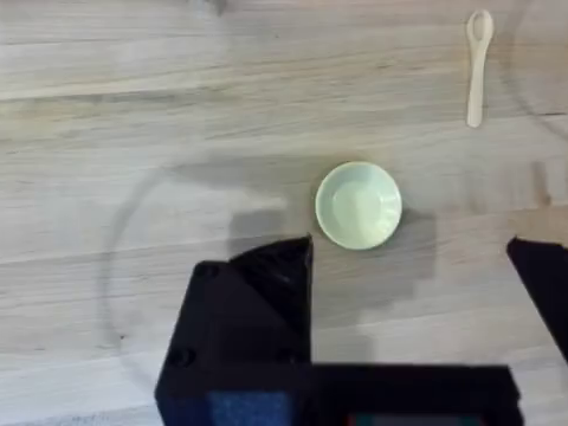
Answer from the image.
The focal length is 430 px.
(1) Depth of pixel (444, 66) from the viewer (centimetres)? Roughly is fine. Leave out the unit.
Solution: 40
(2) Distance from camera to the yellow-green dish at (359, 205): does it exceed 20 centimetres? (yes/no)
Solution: yes
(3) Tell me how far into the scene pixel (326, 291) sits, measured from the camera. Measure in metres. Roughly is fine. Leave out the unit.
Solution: 0.40
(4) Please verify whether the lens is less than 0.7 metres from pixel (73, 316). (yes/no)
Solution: yes
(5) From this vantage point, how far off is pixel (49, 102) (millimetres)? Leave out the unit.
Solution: 385
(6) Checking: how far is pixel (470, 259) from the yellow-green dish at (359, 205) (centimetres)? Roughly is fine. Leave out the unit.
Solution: 12
